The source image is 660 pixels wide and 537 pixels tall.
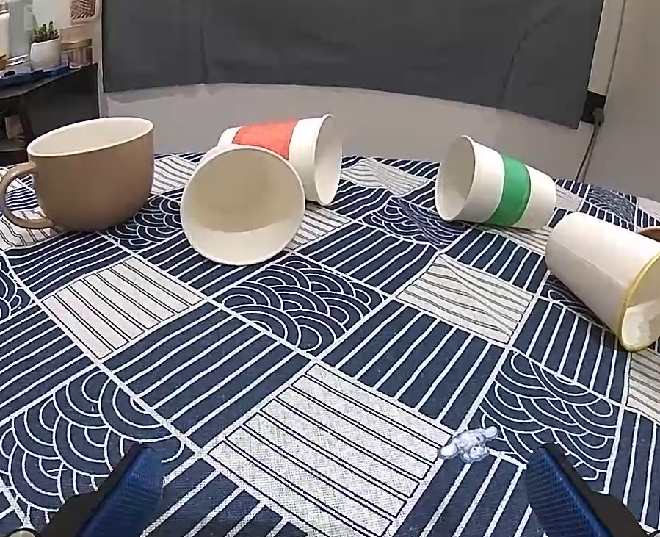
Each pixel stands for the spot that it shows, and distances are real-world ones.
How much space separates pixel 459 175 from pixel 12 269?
354mm

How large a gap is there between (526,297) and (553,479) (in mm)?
216

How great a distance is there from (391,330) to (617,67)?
3.776ft

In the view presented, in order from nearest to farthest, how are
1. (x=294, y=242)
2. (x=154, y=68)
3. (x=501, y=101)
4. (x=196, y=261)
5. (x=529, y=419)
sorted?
1. (x=529, y=419)
2. (x=196, y=261)
3. (x=294, y=242)
4. (x=154, y=68)
5. (x=501, y=101)

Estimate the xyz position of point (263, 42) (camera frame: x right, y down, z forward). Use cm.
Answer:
(-14.2, -48.4, 87.3)

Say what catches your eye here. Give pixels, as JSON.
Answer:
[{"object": "red-banded cup", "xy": [292, 147]}]

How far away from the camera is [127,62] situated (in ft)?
2.817

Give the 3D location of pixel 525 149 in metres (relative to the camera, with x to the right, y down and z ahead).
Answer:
(0.493, -0.315, 1.058)

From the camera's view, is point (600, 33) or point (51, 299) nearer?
point (51, 299)

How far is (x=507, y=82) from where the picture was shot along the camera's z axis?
962 millimetres

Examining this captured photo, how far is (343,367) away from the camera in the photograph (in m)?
0.213

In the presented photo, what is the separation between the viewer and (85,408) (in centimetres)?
17.1

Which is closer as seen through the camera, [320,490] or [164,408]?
[320,490]

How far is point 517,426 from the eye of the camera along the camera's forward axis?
187 millimetres

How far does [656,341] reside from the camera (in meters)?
0.256

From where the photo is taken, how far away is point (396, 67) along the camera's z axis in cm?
92.7

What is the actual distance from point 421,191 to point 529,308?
0.193 meters

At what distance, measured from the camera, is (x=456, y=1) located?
0.853 metres
